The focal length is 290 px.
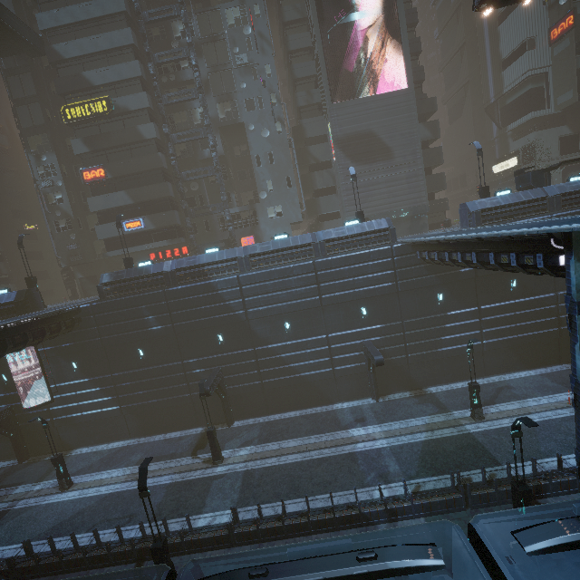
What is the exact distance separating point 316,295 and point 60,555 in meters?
20.0

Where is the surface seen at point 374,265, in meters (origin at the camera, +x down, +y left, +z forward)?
(-1.84, -6.51, 22.27)

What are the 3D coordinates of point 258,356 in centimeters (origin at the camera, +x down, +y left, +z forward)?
(537, 252, 2338)

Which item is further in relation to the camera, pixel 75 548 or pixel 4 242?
pixel 4 242

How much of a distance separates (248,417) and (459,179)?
59.5 m

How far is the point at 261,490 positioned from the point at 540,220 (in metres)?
21.0

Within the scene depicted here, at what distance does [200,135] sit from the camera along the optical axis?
31.2m

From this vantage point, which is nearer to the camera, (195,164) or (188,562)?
(188,562)

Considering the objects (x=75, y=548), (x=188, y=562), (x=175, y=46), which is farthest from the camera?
(x=175, y=46)

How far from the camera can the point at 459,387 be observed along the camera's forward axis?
22.9m

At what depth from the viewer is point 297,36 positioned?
32.8m

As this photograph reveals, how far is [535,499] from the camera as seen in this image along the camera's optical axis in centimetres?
1311

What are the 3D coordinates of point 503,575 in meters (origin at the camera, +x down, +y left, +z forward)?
(6.70, -5.00, 6.79)

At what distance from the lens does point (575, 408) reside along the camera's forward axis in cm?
1073

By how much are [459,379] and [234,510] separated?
1942cm

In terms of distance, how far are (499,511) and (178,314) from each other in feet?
73.1

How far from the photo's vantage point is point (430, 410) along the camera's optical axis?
2073cm

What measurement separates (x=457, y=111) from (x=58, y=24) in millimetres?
60915

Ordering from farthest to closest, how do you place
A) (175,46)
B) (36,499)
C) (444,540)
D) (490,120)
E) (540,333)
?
(490,120) → (175,46) → (540,333) → (36,499) → (444,540)

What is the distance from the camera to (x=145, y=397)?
78.7 feet

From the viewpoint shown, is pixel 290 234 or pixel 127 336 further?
pixel 290 234

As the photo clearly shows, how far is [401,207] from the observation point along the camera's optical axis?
32.4m

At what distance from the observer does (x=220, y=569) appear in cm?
1276
